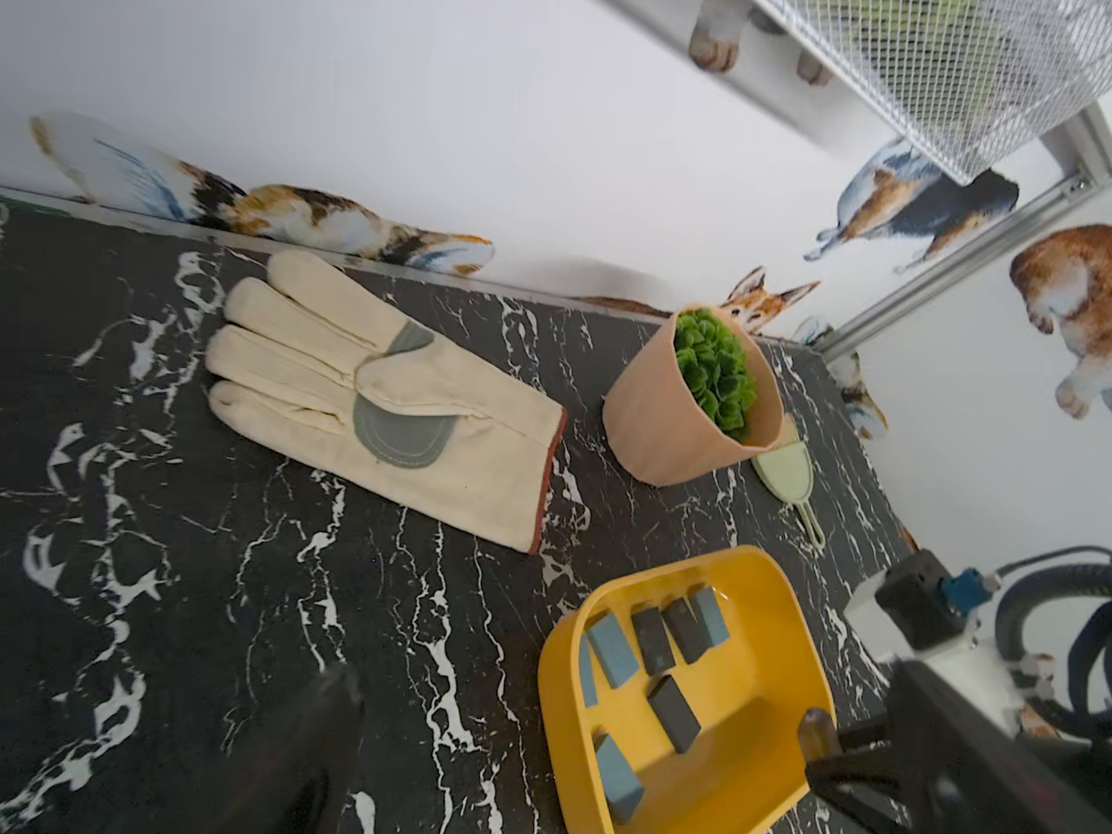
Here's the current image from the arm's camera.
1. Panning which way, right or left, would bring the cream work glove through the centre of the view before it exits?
left
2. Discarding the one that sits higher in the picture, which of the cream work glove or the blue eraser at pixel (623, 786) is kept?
the blue eraser
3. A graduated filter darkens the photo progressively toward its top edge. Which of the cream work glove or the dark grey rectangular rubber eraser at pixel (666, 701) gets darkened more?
the cream work glove
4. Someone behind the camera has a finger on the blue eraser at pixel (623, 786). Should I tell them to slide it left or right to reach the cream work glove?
left
